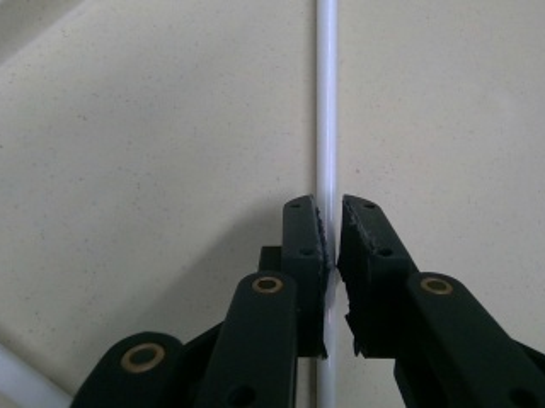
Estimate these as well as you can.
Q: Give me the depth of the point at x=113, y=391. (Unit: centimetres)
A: 4.8cm
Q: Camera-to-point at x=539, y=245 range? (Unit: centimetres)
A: 12.9cm
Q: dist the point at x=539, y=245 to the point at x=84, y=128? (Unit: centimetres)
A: 15.9cm
